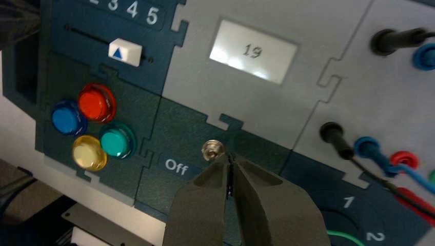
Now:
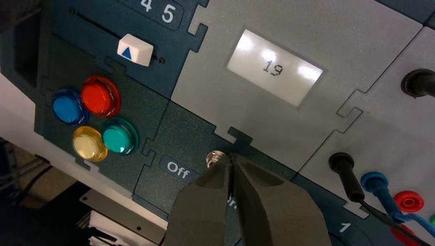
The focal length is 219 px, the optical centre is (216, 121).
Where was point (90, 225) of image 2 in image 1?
[72, 241]
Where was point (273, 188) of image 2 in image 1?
on the gripper
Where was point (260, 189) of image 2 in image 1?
on the gripper
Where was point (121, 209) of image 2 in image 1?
[105, 225]
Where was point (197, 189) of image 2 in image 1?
on the gripper
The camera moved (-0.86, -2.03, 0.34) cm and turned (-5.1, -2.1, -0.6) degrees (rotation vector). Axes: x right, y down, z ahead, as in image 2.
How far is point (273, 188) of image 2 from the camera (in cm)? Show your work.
Same point in image 1: it moves with the camera, so can't triangulate
Estimated depth ≈ 8.6 cm
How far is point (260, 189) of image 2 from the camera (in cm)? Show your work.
Same point in image 1: it moves with the camera, so can't triangulate
Estimated depth ≈ 8.5 cm
